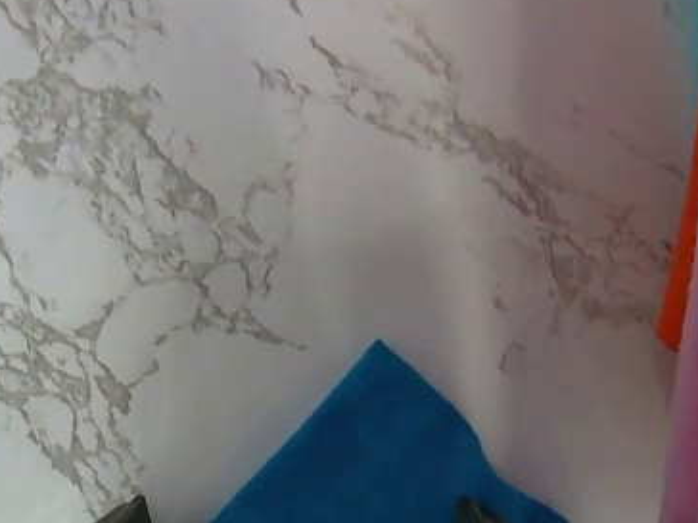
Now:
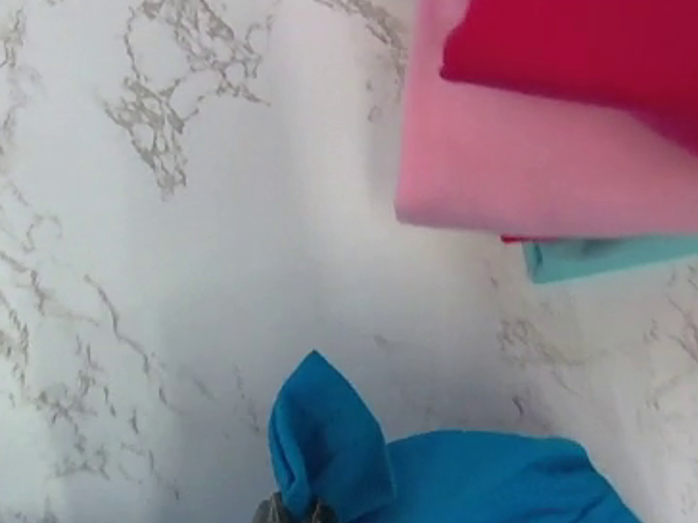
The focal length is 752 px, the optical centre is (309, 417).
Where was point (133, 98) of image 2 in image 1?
[20, 345]
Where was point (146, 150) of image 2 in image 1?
[60, 449]
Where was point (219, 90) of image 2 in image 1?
[197, 323]
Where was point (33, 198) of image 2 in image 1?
out of view
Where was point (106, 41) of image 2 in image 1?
out of view
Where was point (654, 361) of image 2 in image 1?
out of view
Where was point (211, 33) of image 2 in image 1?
[171, 203]
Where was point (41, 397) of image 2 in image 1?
out of view
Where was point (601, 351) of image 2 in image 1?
out of view
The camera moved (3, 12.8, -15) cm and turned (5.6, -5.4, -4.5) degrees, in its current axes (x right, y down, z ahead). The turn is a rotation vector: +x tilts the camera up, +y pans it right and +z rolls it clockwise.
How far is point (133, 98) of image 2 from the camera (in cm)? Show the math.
Same point in image 1: (20, 345)
Lens distortion: small
Without the rotation = (20, 345) rotated by (-5.6, 5.4, 4.5) degrees = (104, 401)
Disparity in y = 401 − 98 = 303 px
Pixels from centre = 401 − 417 = -16 px
Depth = (focal length × move down − pixels from centre × move ahead) / disparity = (752 × 12.8 − (-16) × (-15)) / 303 = (9625.6 − 240) / 303 = 9385.6 / 303 = 31.0 cm
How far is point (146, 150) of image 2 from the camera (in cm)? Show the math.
Same point in image 1: (60, 449)
Lens distortion: small
Without the rotation = (60, 449) rotated by (-5.6, 5.4, 4.5) degrees = (130, 505)
Disparity in y = 505 − 150 = 355 px
Pixels from centre = 505 − 417 = 88 px
Depth = (focal length × move down − pixels from centre × move ahead) / disparity = (752 × 12.8 − 88 × (-15)) / 355 = (9625.6 − (-1320)) / 355 = 10945.6 / 355 = 30.8 cm
